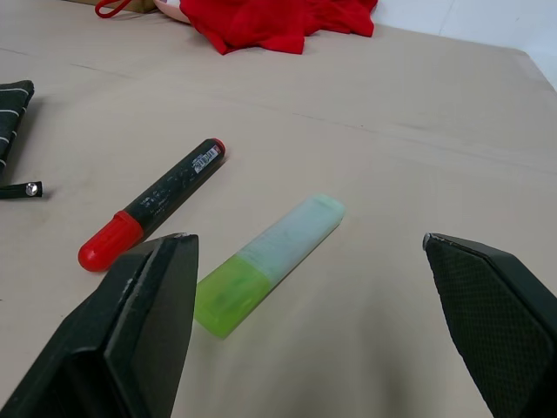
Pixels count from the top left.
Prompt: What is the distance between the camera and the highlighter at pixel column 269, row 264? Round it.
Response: 17 cm

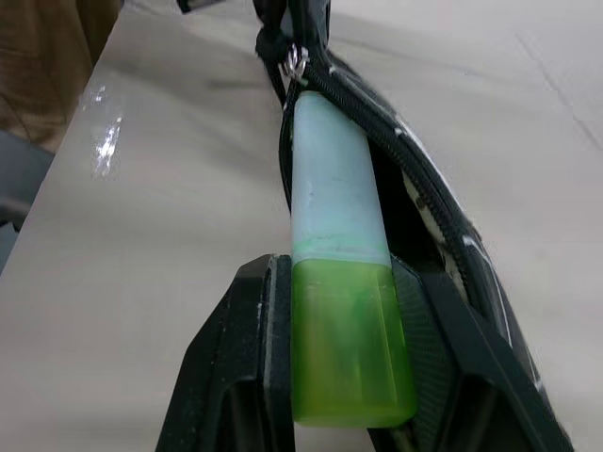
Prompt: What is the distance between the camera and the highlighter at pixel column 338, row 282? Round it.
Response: 8 cm

